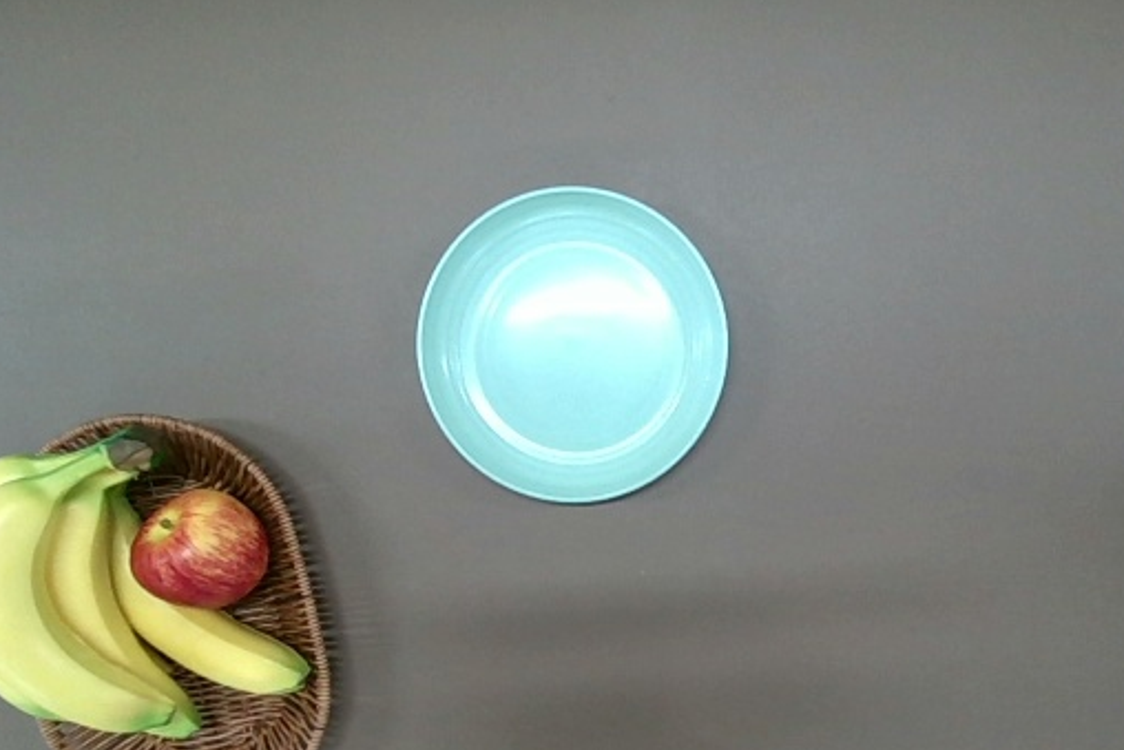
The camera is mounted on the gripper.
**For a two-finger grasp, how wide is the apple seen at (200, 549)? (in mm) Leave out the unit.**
72

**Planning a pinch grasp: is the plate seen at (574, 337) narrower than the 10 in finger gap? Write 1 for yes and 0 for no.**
1

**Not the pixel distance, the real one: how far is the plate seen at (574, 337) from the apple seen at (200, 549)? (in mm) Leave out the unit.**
264

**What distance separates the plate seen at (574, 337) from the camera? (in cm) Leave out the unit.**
56.2

